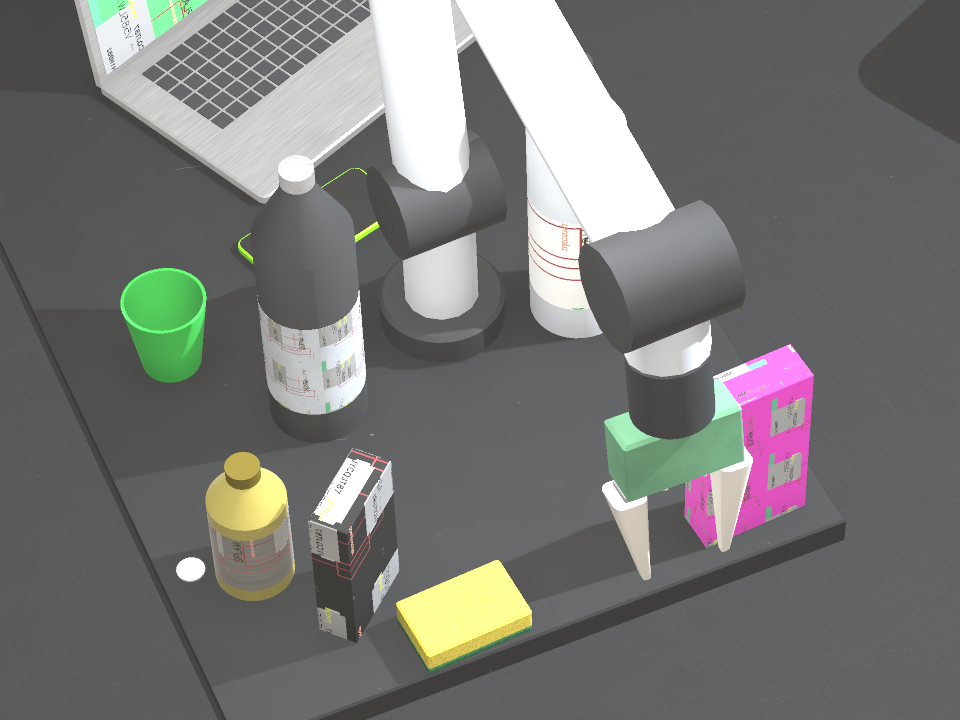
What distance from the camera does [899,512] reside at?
4229mm

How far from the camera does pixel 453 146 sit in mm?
3073

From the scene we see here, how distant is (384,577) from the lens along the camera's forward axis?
10.007ft

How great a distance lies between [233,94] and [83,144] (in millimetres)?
152

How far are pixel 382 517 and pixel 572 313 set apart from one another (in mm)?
331

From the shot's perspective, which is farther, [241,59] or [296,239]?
[241,59]

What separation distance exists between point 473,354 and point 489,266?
0.086 m

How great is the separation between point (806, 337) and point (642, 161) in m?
1.738

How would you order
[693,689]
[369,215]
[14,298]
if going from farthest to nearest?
[14,298] → [693,689] → [369,215]

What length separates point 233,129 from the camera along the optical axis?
11.184ft

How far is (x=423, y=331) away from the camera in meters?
3.211

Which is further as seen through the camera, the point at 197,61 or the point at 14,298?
the point at 14,298

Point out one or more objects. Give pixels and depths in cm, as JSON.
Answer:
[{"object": "cup", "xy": [166, 322], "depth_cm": 324.3}, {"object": "box", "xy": [354, 545], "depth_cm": 294.6}]

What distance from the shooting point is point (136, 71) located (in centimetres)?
346.2

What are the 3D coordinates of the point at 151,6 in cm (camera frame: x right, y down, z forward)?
(-31.7, -34.1, 345.3)

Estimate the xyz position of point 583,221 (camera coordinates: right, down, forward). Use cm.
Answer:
(7.8, -10.4, 269.0)

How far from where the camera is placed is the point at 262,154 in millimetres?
3387

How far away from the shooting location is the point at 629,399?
9.008ft
